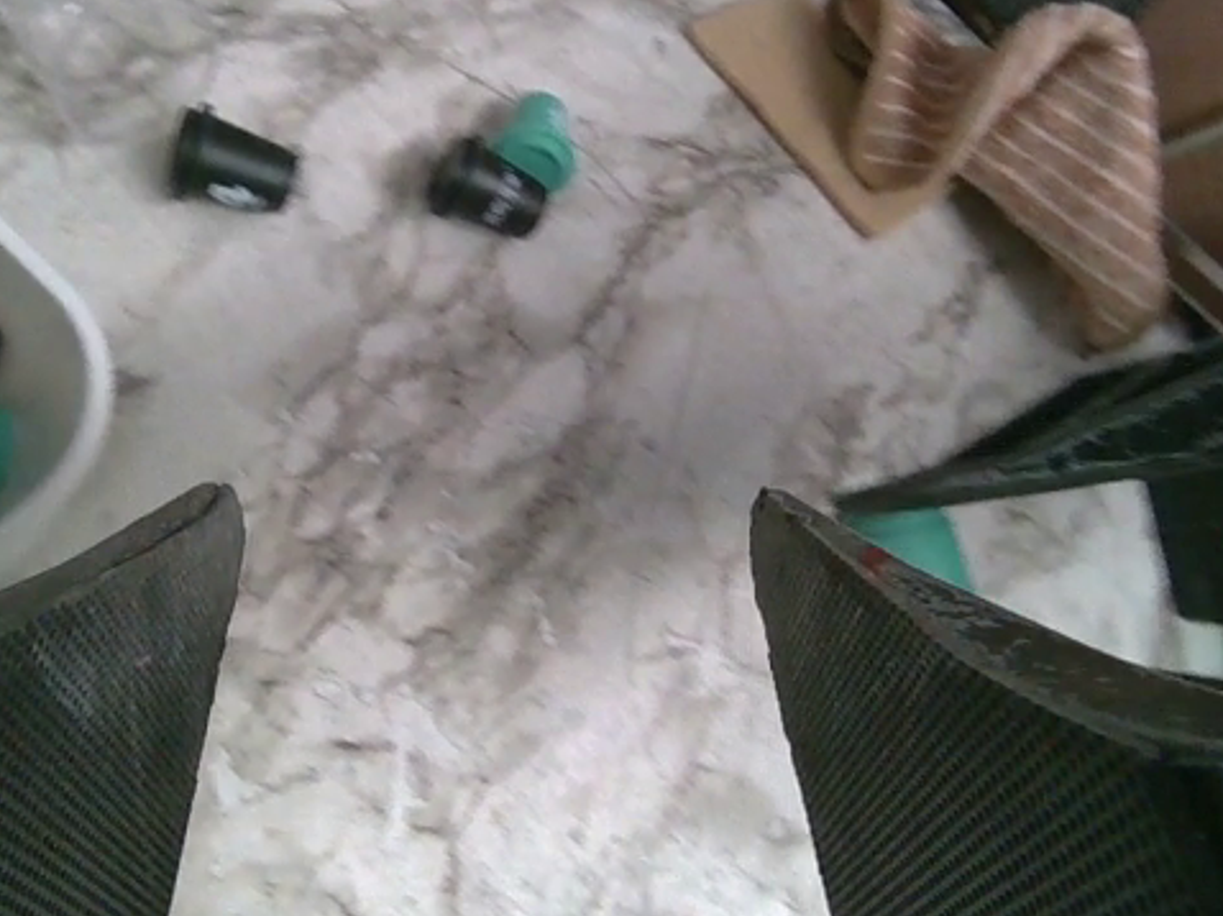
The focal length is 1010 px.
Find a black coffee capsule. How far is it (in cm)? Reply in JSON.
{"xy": [479, 190], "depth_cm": 39.0}
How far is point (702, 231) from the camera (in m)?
0.462
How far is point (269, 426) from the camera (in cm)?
34.4
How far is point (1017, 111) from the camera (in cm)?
49.0
